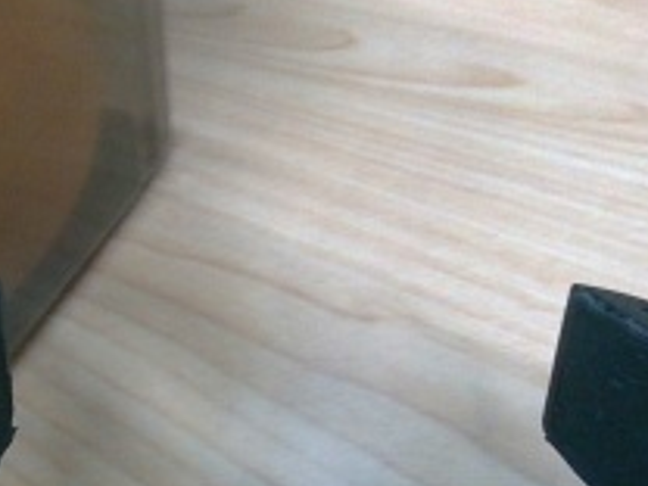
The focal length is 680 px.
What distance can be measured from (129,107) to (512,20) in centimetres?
13.1

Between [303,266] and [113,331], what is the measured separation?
46mm

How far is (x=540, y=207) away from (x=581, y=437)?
0.294ft

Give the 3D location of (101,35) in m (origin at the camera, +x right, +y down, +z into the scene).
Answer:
(-0.045, -0.042, 0.135)

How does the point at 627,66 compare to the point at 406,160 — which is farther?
the point at 627,66

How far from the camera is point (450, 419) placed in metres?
0.14

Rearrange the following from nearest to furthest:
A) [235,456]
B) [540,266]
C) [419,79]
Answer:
[235,456] < [540,266] < [419,79]

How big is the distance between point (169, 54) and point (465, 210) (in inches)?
4.18

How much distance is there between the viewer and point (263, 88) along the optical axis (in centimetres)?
20.3

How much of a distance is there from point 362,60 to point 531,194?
68 millimetres

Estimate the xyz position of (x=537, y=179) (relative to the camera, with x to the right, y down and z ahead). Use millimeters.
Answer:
(52, -15, 181)

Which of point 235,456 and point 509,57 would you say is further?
point 509,57

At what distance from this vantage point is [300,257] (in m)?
0.16

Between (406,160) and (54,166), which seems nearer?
(54,166)

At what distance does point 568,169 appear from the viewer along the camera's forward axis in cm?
18.3

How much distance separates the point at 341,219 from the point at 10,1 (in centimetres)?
9.0

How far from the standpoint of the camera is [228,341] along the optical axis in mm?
145

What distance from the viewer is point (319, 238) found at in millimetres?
165

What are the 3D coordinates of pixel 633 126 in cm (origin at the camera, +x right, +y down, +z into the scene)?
(7.9, -3.0, 19.5)

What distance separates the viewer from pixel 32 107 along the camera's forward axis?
120mm

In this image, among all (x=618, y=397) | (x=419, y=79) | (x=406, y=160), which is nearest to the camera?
(x=618, y=397)

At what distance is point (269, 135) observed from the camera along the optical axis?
7.46 inches

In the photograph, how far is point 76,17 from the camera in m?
0.12
